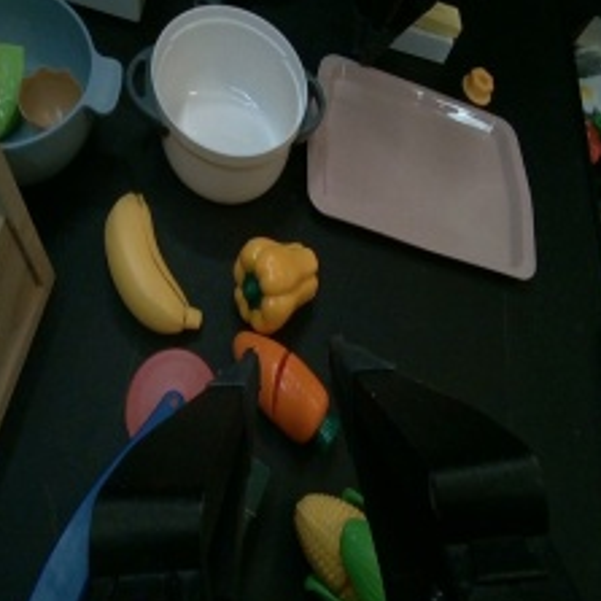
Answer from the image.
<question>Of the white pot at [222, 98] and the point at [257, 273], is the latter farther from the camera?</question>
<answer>No.</answer>
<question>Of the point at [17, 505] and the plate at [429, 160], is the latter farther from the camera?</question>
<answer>Yes.</answer>
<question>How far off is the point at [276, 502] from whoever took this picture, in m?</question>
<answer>0.291 meters.</answer>
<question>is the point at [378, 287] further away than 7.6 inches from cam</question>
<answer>Yes.</answer>
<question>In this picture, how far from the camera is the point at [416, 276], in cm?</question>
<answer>38.1 centimeters.</answer>
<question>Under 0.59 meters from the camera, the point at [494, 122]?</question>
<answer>Yes.</answer>
